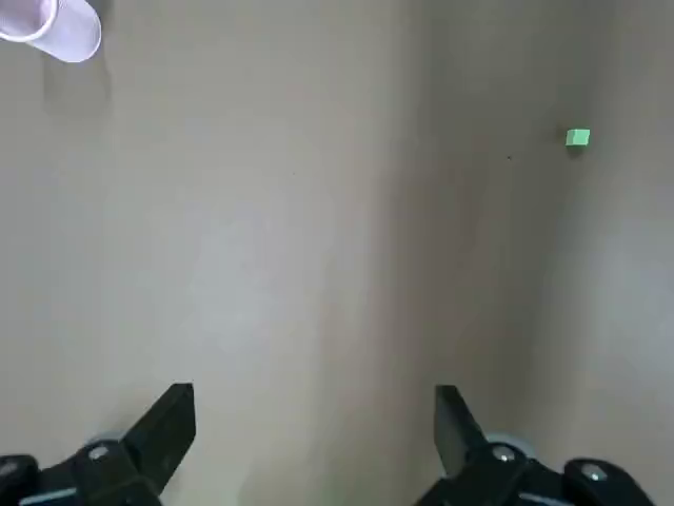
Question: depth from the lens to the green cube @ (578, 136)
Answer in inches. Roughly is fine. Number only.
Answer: 22

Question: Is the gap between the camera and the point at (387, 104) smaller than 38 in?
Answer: yep

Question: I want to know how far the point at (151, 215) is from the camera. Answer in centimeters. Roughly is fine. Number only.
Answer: 59

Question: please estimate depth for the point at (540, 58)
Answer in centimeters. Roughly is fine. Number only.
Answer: 55

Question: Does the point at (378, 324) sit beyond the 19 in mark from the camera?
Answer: yep

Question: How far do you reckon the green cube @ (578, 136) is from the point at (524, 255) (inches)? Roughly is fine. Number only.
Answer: 7

